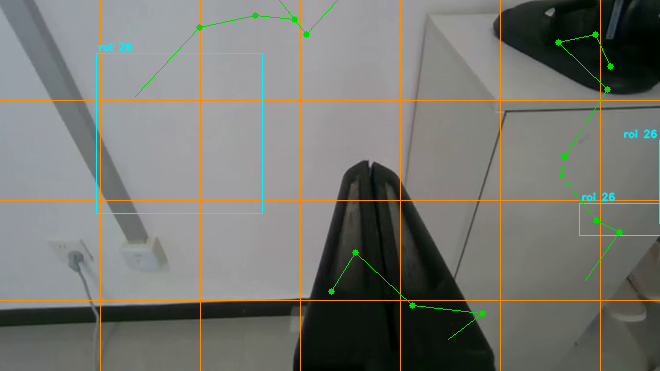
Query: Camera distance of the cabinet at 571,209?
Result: About 367 mm.
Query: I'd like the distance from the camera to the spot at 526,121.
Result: About 298 mm.
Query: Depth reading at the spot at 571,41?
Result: About 350 mm.
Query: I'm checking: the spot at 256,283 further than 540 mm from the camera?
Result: Yes.
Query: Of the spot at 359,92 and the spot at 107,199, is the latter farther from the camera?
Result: Yes.
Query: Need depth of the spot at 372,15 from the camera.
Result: About 496 mm.
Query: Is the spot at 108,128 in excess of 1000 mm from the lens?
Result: No.
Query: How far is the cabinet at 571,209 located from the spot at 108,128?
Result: About 631 mm.
